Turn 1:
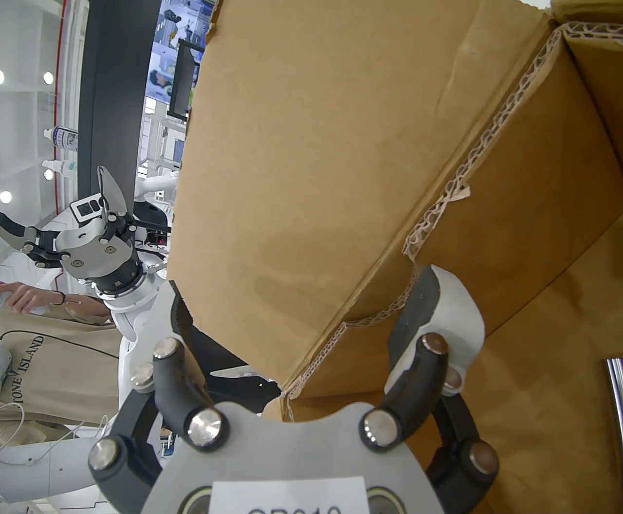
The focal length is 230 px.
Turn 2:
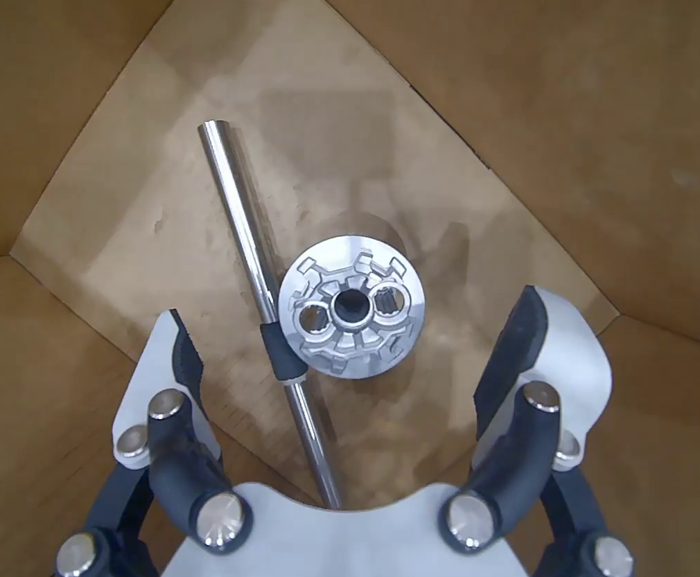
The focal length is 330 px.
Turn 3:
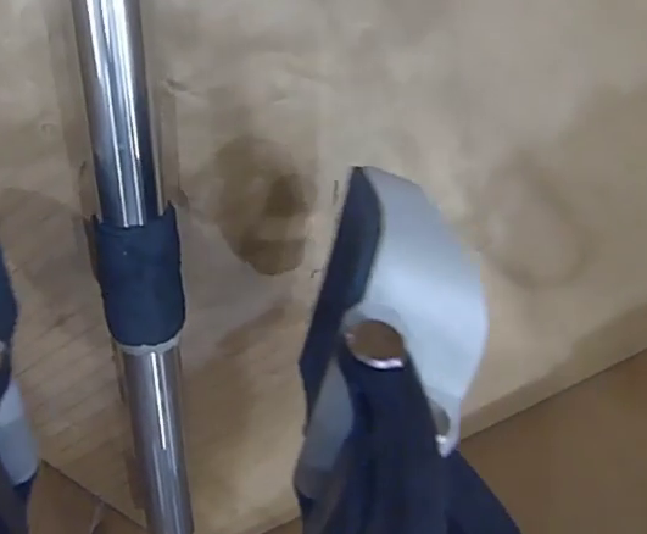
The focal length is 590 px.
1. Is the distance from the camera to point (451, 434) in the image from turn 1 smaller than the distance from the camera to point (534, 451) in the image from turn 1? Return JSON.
{"result": true}
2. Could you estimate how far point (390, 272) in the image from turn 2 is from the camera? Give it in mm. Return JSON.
{"result_mm": 149}
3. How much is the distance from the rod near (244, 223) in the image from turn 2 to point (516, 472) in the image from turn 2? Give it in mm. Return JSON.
{"result_mm": 152}
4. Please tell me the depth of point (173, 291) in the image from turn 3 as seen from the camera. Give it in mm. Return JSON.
{"result_mm": 141}
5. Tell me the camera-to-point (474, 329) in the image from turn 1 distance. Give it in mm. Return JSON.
{"result_mm": 75}
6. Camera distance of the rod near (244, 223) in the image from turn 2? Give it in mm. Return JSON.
{"result_mm": 171}
